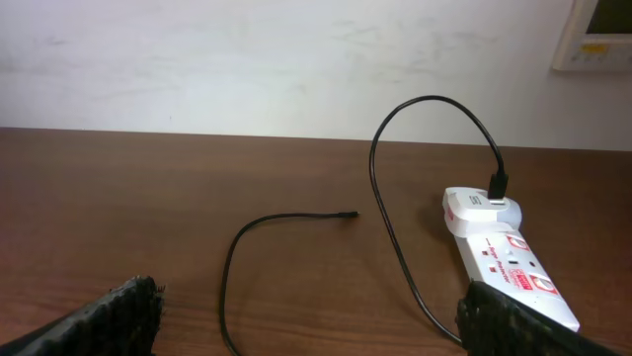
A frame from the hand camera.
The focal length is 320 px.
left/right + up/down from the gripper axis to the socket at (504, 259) Move the gripper 189mm right and 135mm down.
